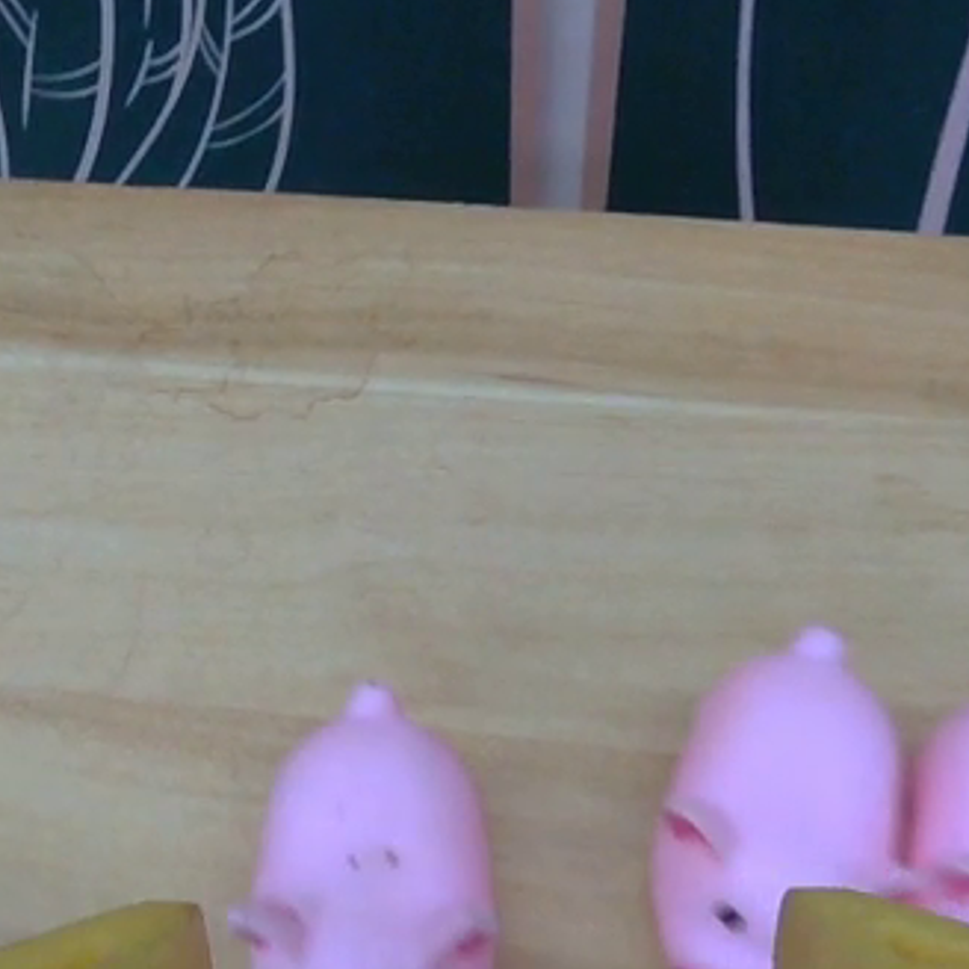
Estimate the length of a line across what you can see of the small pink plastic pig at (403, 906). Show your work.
True size ≈ 3.1 cm
Edges: (261, 860), (495, 936)
Apparent size = √((495 - 261)² + (936 - 860)²) = 246 px
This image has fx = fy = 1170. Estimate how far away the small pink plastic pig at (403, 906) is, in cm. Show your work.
Distance from the camera = focal length × true size / apparent size = 1170 × 3.1 / 246 = 14.7 cm
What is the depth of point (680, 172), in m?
0.498
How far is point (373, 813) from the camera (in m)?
0.148
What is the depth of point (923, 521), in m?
0.201
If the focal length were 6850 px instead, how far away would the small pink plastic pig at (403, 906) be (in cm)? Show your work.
Distance from the camera = focal length × true size / apparent size = 6850 × 3.1 / 246 = 86.3 cm
